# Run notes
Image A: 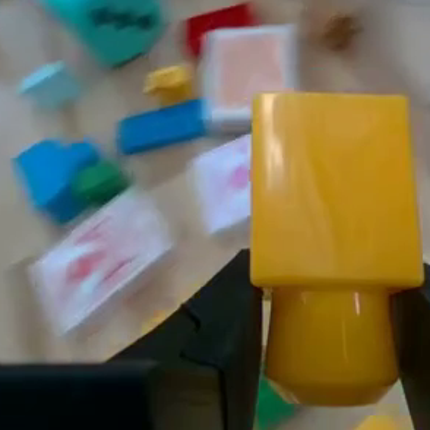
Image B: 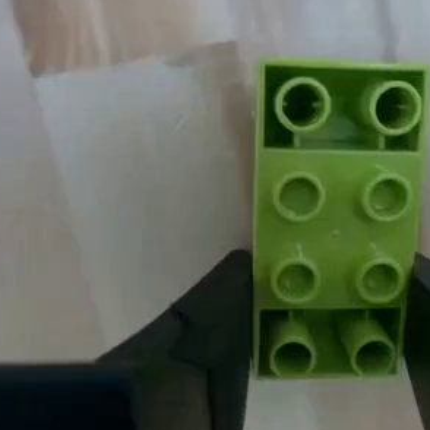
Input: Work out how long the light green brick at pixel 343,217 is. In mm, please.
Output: About 61 mm, I think.
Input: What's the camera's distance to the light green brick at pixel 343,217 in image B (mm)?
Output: Depth: 90 mm.
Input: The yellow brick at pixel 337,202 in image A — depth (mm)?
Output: The camera is 91 mm from the yellow brick at pixel 337,202 in image A.
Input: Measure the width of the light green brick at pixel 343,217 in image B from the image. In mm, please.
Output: Around 32 mm across.
